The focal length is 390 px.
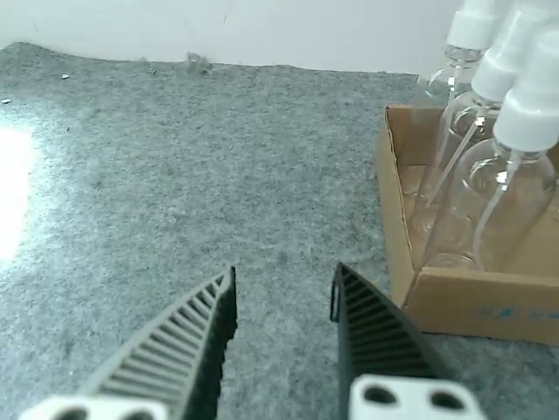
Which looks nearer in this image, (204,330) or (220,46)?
(204,330)

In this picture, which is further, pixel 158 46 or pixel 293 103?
pixel 158 46

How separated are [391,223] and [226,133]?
0.536 feet

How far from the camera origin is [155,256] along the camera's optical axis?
0.243m

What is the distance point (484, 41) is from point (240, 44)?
0.985 ft

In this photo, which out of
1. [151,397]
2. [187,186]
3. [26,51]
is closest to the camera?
[151,397]

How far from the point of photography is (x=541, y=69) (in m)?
0.142

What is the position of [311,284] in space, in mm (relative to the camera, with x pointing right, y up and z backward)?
(19, -41, -228)

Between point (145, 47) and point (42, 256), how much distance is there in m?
0.310

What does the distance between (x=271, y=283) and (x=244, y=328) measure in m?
0.031

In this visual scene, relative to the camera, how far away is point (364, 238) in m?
0.253

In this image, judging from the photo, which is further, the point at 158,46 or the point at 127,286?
the point at 158,46

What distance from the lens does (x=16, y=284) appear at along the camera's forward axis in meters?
0.229

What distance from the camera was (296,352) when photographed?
20.1 cm

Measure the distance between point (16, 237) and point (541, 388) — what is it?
1.007 feet

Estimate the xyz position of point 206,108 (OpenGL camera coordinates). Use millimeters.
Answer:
(-65, 95, -359)

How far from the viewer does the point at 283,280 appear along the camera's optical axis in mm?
230

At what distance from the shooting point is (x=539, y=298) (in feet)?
0.587

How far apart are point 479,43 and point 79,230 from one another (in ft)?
0.857

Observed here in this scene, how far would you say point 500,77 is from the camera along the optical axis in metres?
0.176

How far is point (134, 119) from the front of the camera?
1.131 ft

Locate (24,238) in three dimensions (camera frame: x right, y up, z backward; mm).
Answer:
(-163, -16, -254)

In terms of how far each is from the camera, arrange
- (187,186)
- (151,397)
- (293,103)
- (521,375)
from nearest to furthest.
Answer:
(151,397), (521,375), (187,186), (293,103)
